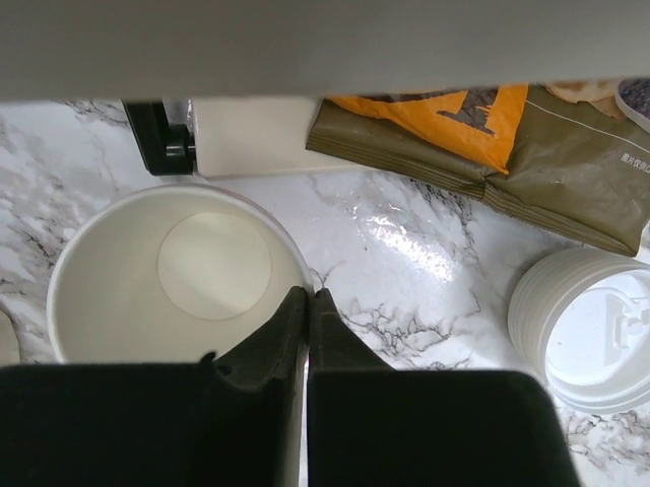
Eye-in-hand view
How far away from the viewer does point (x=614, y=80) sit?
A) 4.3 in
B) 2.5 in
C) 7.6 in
C
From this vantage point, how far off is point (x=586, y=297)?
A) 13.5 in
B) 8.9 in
B
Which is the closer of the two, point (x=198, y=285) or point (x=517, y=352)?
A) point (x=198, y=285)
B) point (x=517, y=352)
A
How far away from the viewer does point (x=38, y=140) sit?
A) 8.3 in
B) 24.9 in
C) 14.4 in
A
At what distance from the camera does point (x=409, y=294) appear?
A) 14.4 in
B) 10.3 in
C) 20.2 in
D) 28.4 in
B
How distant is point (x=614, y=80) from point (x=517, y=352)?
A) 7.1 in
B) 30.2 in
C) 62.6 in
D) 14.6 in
A
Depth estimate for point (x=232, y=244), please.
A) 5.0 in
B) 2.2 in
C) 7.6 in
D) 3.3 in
C
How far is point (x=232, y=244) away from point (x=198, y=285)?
1.0 in.
